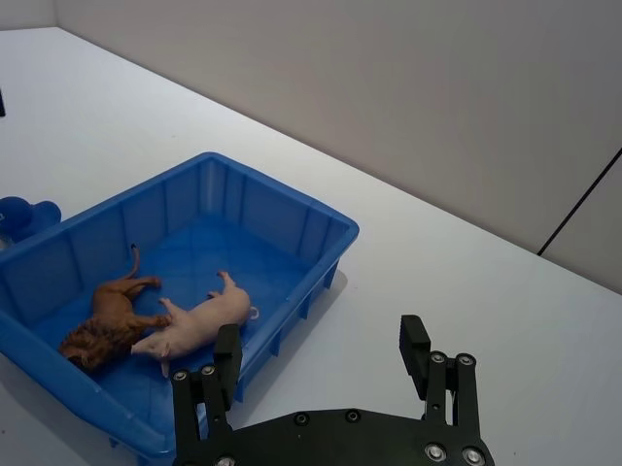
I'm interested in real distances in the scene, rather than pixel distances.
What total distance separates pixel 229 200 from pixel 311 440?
32.3 cm

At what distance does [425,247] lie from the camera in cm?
46.4

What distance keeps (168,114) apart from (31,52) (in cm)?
29.3

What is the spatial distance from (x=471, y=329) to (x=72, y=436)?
343 millimetres

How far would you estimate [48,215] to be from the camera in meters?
0.346

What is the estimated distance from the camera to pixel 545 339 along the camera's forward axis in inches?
15.32

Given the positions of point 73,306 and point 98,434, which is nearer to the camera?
point 98,434

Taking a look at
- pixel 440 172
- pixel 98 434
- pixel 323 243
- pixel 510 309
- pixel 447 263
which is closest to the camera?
pixel 98 434

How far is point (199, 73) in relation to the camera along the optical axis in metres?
0.645

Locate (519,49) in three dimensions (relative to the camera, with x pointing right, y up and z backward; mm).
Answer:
(228, 199, -410)

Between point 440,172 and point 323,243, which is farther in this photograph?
point 440,172

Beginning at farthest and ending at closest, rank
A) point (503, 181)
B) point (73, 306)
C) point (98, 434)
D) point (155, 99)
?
1. point (155, 99)
2. point (503, 181)
3. point (73, 306)
4. point (98, 434)

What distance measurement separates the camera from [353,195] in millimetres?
517

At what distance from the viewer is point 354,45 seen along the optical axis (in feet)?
1.628

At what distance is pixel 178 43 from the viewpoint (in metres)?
0.638

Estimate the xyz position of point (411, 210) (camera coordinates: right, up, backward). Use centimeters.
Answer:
(13.9, 3.2, -51.8)

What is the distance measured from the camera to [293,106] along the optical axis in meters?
0.586

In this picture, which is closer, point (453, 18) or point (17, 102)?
point (453, 18)

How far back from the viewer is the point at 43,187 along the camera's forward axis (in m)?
0.413

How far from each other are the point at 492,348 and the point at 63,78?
710 mm

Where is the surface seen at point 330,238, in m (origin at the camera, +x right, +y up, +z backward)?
(0.021, -0.005, -0.364)

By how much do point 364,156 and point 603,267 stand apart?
338 millimetres

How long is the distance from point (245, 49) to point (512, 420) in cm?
57.5
